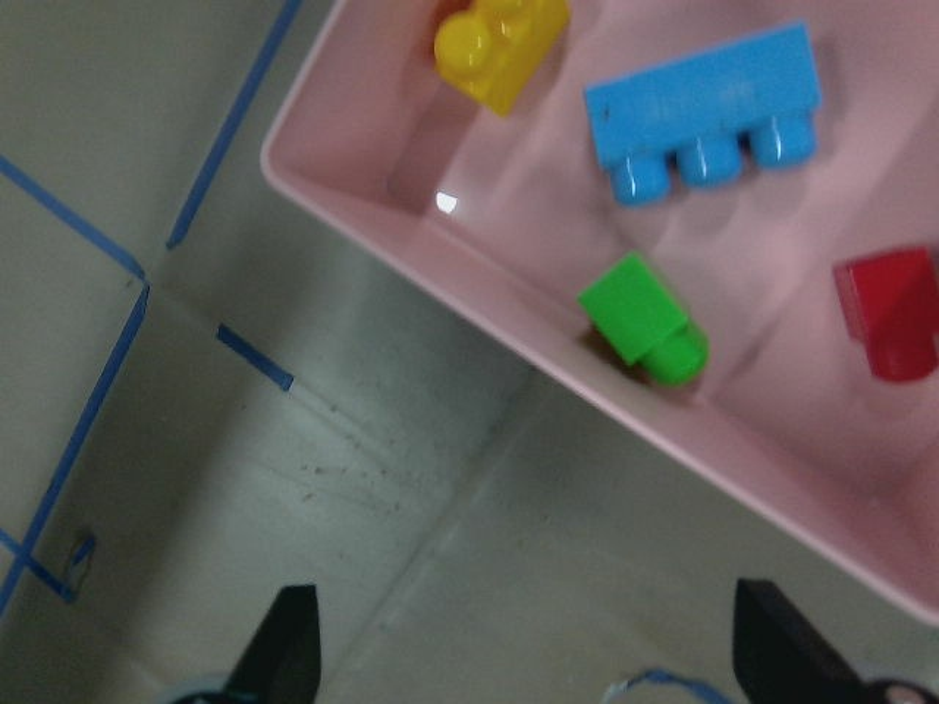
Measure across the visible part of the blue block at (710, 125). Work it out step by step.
Physical size: about 5.6 cm
Opposite edges: (692, 56), (726, 182)
Size in the image = sqrt((726 - 692)^2 + (182 - 56)^2) = 131 px
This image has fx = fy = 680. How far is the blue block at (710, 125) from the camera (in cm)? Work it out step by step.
Depth = focal length * physical size / size in the image = 680 * 5.6 / 131 = 29.1 cm
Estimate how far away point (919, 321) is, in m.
0.294
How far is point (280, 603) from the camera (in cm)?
13.6
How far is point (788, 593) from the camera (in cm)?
34.5
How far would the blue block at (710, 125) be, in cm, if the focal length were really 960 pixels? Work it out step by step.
Depth = focal length * physical size / size in the image = 960 * 5.6 / 131 = 41.0 cm
